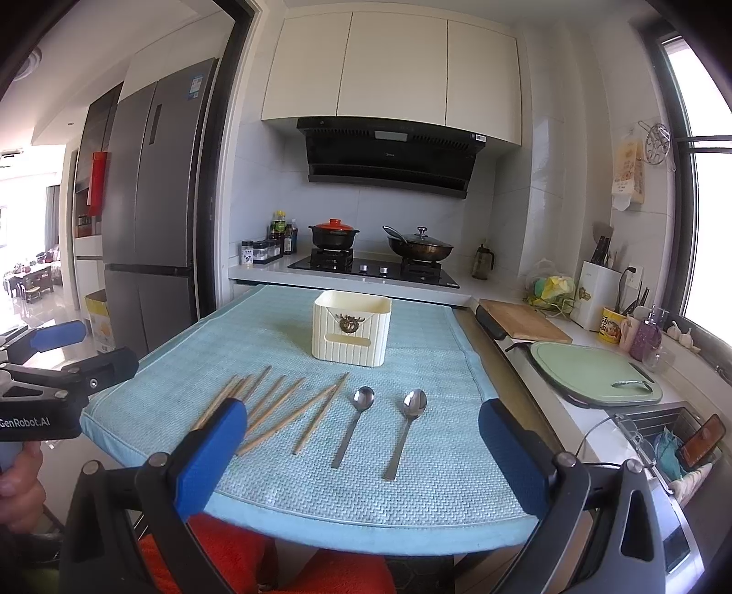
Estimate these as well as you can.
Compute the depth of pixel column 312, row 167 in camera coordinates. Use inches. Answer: 54.4 in
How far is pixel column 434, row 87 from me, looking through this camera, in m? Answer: 0.945 m
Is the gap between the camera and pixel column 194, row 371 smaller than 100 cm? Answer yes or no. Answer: Yes
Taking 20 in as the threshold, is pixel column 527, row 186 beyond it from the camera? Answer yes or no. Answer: Yes
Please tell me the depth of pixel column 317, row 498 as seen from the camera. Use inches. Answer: 11.2 in
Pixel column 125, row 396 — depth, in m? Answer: 0.365 m
